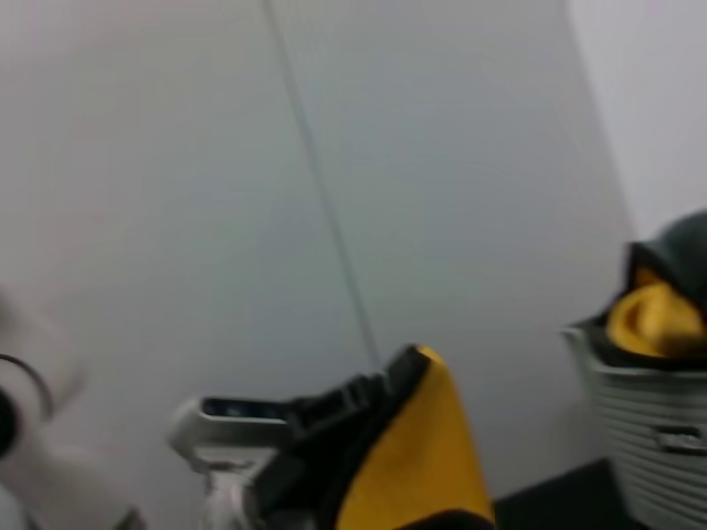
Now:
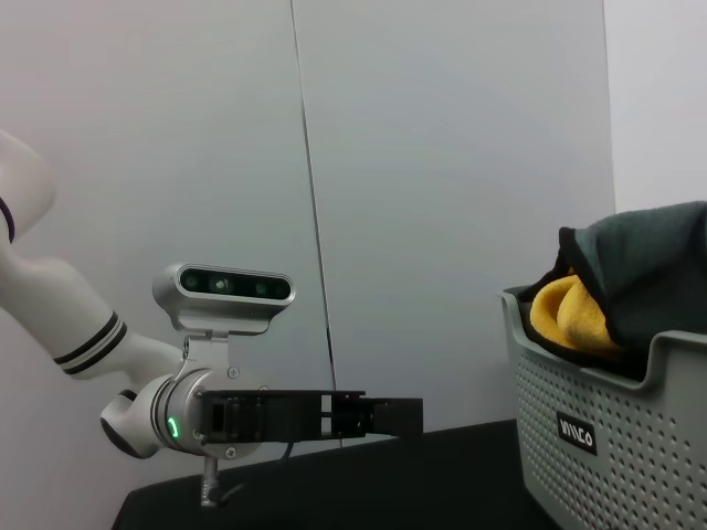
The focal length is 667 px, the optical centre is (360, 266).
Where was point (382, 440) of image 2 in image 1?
hidden
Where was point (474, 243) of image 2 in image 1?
[514, 294]
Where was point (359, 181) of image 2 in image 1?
[394, 256]
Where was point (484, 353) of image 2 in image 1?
[548, 400]
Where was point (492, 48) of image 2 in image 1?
[491, 114]
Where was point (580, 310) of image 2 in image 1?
[669, 314]
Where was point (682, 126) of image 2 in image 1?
[686, 148]
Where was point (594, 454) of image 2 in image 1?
[703, 455]
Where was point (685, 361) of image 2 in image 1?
out of view
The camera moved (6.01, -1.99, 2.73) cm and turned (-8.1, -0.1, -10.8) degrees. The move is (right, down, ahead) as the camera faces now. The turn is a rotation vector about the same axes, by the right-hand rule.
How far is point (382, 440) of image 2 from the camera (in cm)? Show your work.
In image 1: hidden, so can't triangulate
Estimated depth ≈ 83.7 cm
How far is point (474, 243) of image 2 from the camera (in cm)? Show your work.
In image 1: (514, 294)
Lens distortion: small
With the camera's turn undone = (514, 294) rotated by (8.1, 0.1, 10.8) degrees = (516, 229)
Disparity in x = 516 - 474 = 42 px
Pixels from centre = 516 - 360 = 156 px
Depth = (focal length * move right - pixels from centre * move ahead) / disparity = (667 * 6.01 - 156 * 2.73) / 42 = (4008.67 - 425.88) / 42 = 3582.79 / 42 = 85.3 cm
